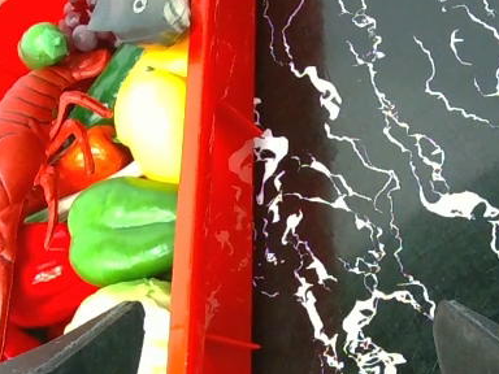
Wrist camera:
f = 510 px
> To slip past the lobster without contact, should the gripper travel along the left or right part of the frame?
right
> Turned upside down by a half turn, would the image show the lobster in its right half?
yes
